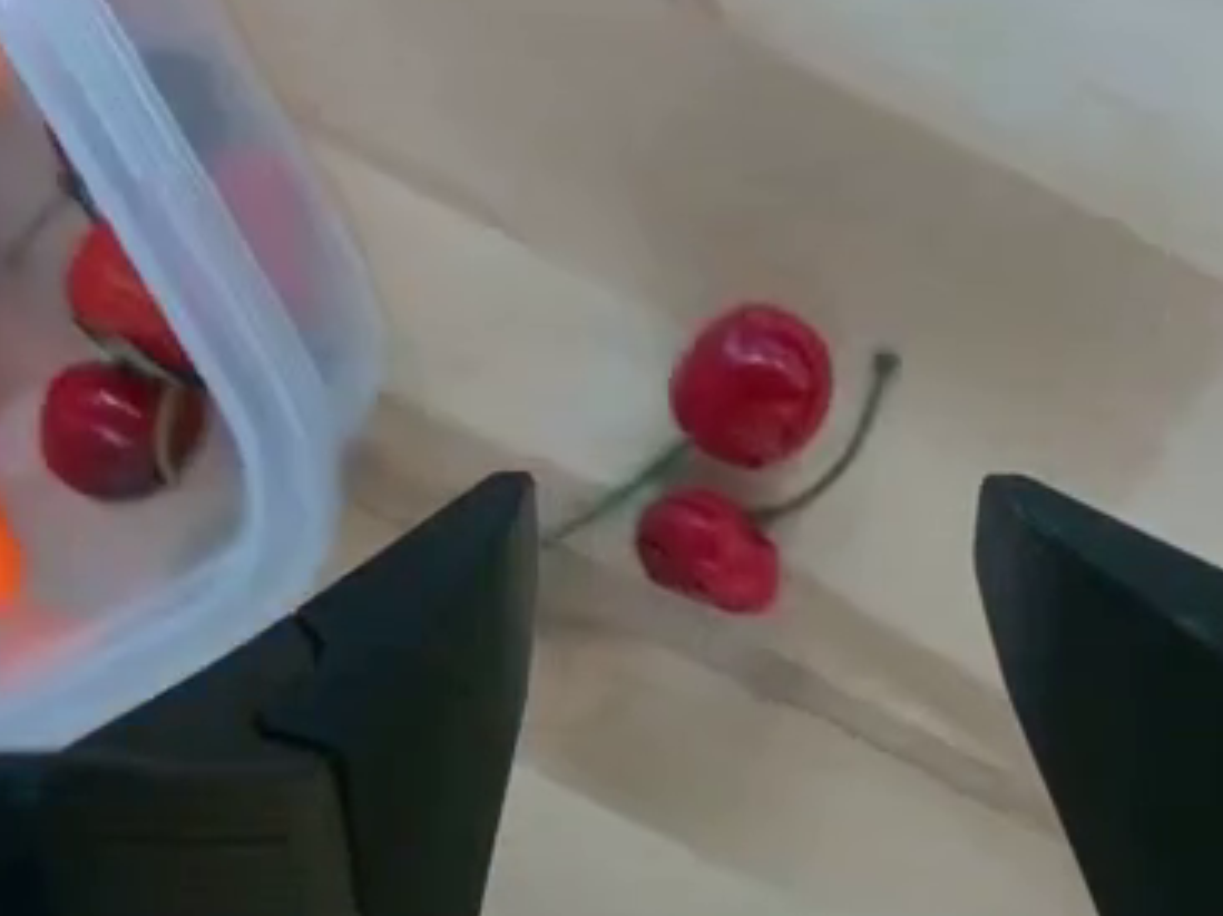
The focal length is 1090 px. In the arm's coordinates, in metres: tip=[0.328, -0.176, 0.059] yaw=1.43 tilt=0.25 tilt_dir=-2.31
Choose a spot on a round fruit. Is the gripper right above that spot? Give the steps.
Round fruit: at (750, 372)
Spot straight below the gripper: (829, 394)
Offset right in the image ~ -0.012 m
Offset up in the image ~ 0.003 m
Image right, in the arm's axes = (cos(yaw), sin(yaw)) = (cos(1.43), sin(1.43)) = (0.140, 0.990)
Image up, in the arm's axes = (-sin(yaw), cos(yaw)) = (-0.990, 0.140)
Move = offset right * image right + offset up * image up = -0.012 * (0.140, 0.990) + 0.003 * (-0.990, 0.140) = (-0.005, -0.011) m
Goal = tip + move = (0.328, -0.176) + (-0.005, -0.011) = (0.323, -0.187) m
Distance to move = sqrt((-0.005)**2 + (-0.011)**2) = 0.012 m
Lined up (within 0.02 m)? 0.012 < 0.02, so yes
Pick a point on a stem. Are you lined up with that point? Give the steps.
Stem: at (780, 509)
Spot straight below the gripper: (829, 394)
Offset right in the image ~ -0.009 m
Offset up in the image ~ -0.024 m
Image right, in the arm's axes = (cos(yaw), sin(yaw)) = (cos(1.43), sin(1.43)) = (0.140, 0.990)
Image up, in the arm's axes = (-sin(yaw), cos(yaw)) = (-0.990, 0.140)
Move = offset right * image right + offset up * image up = -0.009 * (0.140, 0.990) + (-0.024) * (-0.990, 0.140) = (0.022, -0.012) m
Goal = tip + move = (0.328, -0.176) + (0.022, -0.012) = (0.350, -0.188) m
Distance to move = sqrt(0.022**2 + (-0.012)**2) = 0.025 m
Lined up (within 0.02 m)? 0.025 >= 0.02, so no
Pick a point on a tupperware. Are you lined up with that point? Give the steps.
Tupperware: at (165, 573)
Spot straight below the gripper: (829, 394)
Offset right in the image ~ -0.122 m
Offset up in the image ~ -0.046 m
Image right, in the arm's axes = (cos(yaw), sin(yaw)) = (cos(1.43), sin(1.43)) = (0.140, 0.990)
Image up, in the arm's axes = (-sin(yaw), cos(yaw)) = (-0.990, 0.140)
Move = offset right * image right + offset up * image up = -0.122 * (0.140, 0.990) + (-0.046) * (-0.990, 0.140) = (0.028, -0.127) m
Goal = tip + move = (0.328, -0.176) + (0.028, -0.127) = (0.356, -0.303) m
Distance to move = sqrt(0.028**2 + (-0.127)**2) = 0.130 m
Lined up (within 0.02 m)? 0.130 >= 0.02, so no
